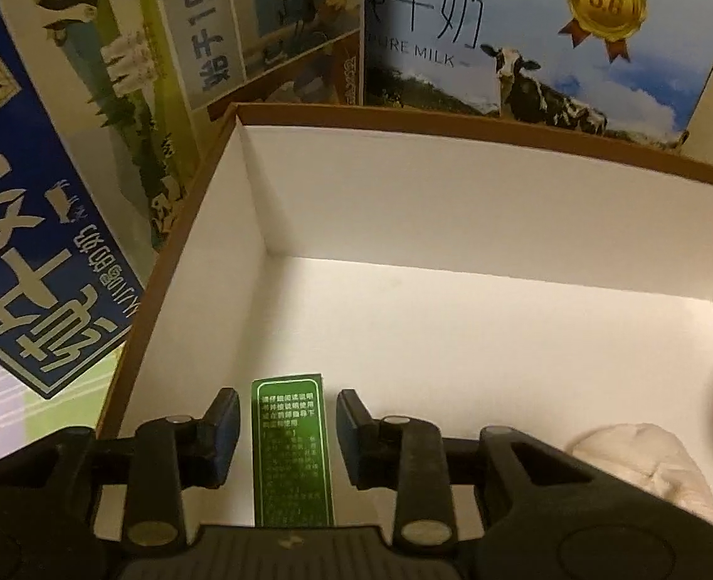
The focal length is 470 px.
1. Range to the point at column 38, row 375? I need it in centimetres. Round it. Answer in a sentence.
The point at column 38, row 375 lies at roughly 22 centimetres from the camera.
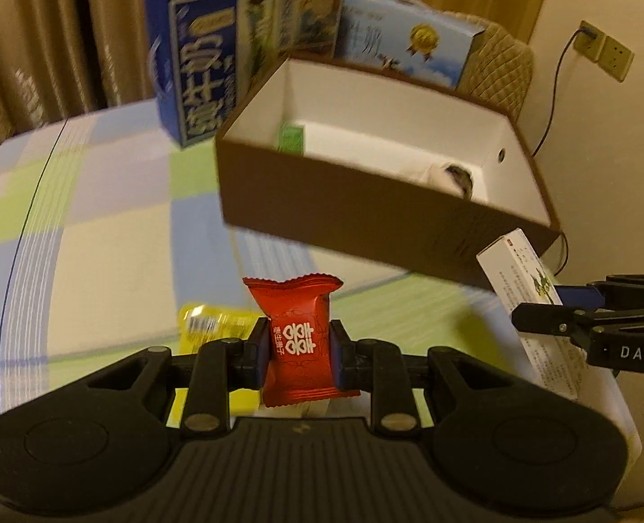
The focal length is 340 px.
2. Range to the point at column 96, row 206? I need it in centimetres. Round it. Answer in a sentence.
The point at column 96, row 206 lies at roughly 35 centimetres from the camera.
